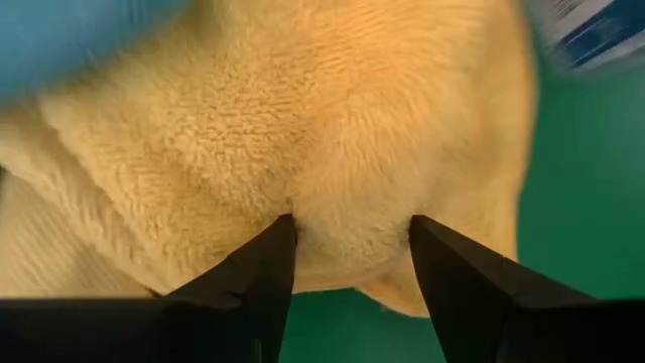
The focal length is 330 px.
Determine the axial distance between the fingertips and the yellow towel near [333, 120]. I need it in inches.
About 0.5 in.
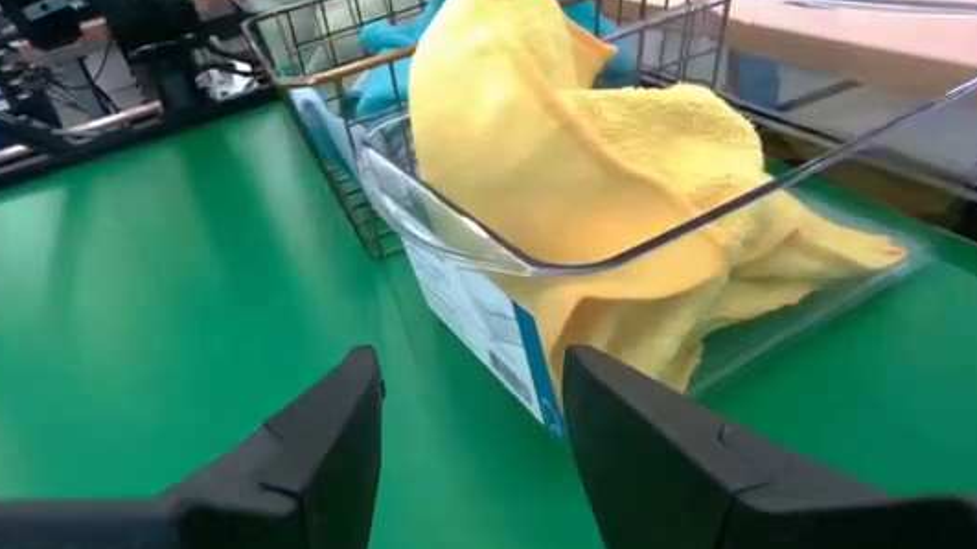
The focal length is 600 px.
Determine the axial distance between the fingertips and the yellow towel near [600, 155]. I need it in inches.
About 4.5 in.
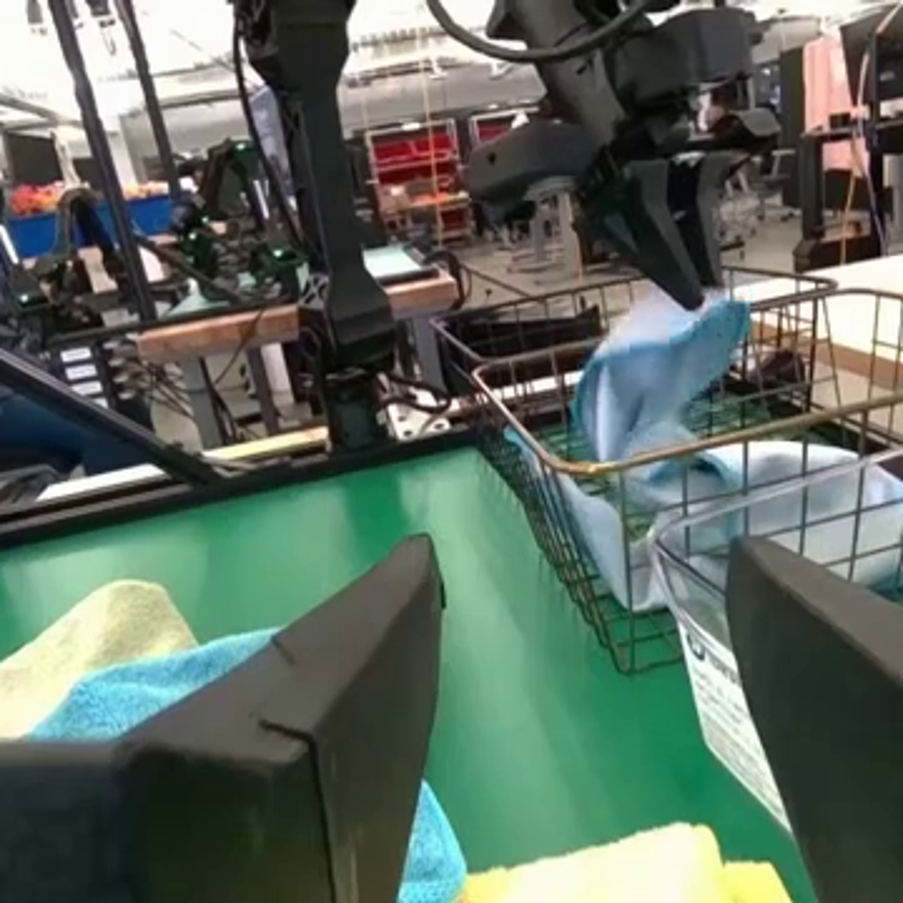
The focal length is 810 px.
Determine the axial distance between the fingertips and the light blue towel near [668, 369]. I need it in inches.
About 12.5 in.
